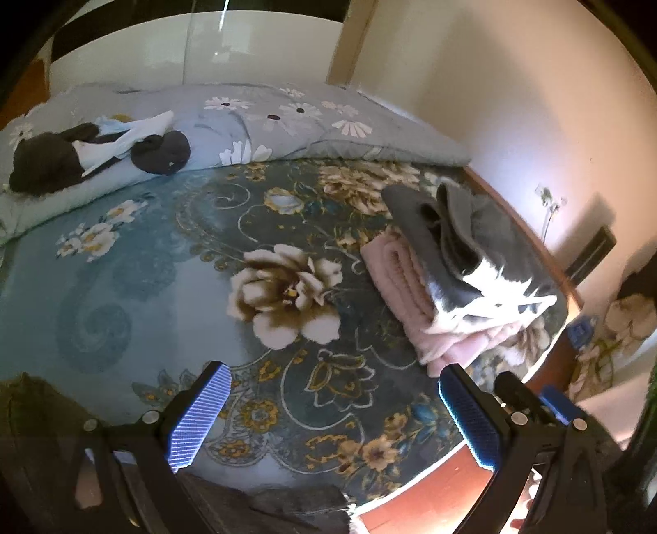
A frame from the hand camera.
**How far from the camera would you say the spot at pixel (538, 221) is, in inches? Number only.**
46

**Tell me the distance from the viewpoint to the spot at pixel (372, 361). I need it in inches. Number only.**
12

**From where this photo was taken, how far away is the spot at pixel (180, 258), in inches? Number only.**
12

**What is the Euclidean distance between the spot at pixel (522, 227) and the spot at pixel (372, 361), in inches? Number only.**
29

